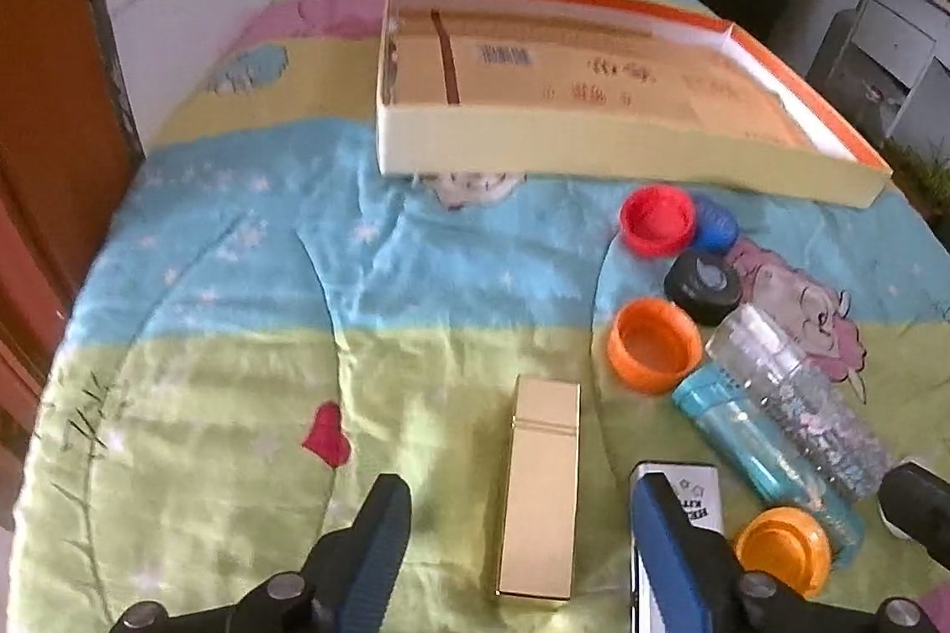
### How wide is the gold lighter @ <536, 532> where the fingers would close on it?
18 mm

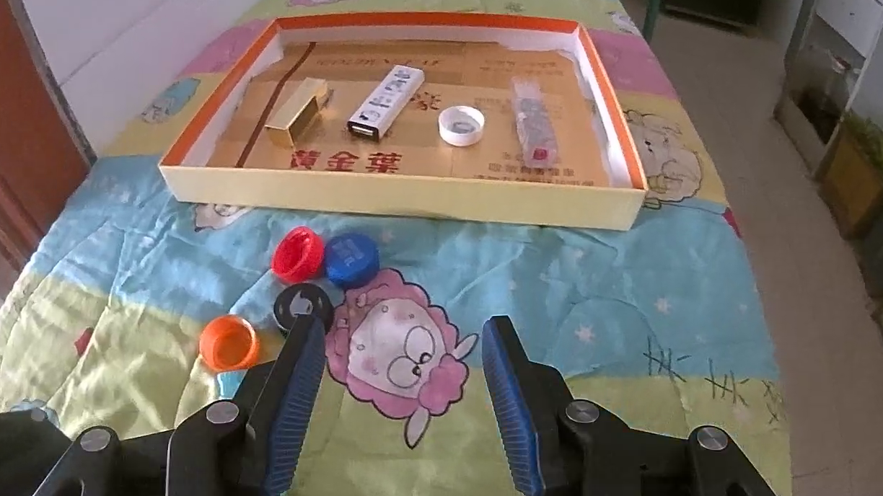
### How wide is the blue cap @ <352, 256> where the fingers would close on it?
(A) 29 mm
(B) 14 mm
(A)

